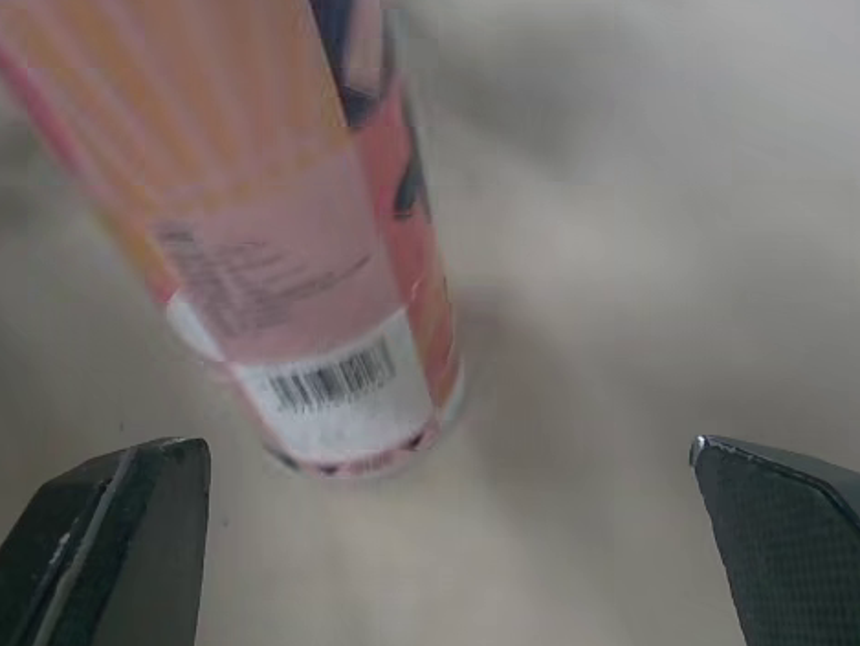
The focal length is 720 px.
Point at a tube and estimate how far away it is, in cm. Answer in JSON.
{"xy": [281, 188], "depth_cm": 10.9}
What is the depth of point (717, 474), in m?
0.095
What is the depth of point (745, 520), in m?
0.088
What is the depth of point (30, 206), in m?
0.278
